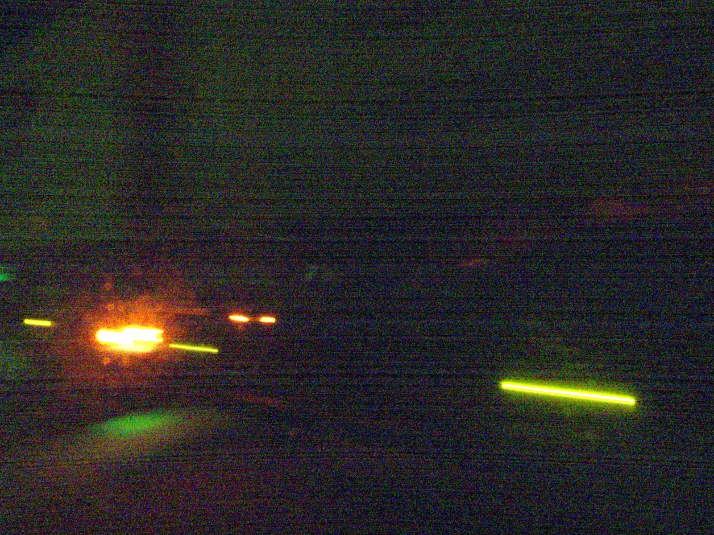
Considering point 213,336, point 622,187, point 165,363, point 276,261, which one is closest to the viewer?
point 622,187

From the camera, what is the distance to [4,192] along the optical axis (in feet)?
16.7

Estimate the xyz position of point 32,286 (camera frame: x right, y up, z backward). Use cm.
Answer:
(-355, -21, -477)

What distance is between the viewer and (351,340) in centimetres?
271

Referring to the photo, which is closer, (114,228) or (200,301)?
(200,301)

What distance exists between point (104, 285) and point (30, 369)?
2.07 meters

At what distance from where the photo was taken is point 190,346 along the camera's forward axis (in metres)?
3.95

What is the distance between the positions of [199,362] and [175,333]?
1.15 feet

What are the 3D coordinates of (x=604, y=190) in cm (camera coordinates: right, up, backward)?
(99, 30, -176)

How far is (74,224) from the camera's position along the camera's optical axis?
13.9 ft

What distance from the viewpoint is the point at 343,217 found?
251cm

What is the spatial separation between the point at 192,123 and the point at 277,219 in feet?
3.80

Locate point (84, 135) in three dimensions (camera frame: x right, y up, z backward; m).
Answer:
(-2.57, 1.20, -4.14)

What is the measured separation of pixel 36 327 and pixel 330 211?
13.7 ft

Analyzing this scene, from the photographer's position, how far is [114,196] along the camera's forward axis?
12.7 ft

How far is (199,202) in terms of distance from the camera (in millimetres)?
3378

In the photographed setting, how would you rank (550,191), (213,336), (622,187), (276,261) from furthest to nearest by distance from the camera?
(213,336)
(276,261)
(550,191)
(622,187)

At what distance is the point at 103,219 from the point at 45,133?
1441 millimetres

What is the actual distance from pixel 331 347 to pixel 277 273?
70 cm

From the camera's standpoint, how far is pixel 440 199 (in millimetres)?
2155

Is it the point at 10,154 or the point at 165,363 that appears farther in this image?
the point at 10,154

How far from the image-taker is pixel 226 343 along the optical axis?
4.33 meters

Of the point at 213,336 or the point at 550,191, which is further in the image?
the point at 213,336
